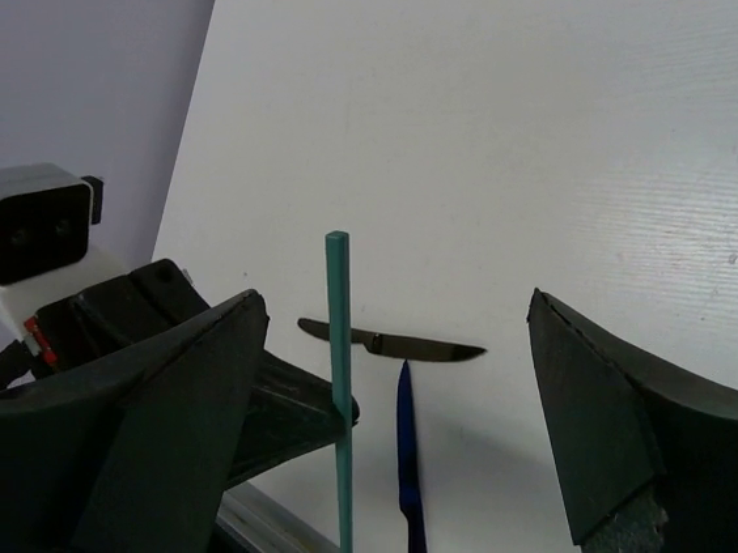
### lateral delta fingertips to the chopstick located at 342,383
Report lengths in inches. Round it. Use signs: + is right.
-1

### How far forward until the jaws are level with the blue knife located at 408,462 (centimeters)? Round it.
4

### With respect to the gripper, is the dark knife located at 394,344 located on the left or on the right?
left

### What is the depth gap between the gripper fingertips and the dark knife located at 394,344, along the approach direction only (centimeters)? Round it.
13

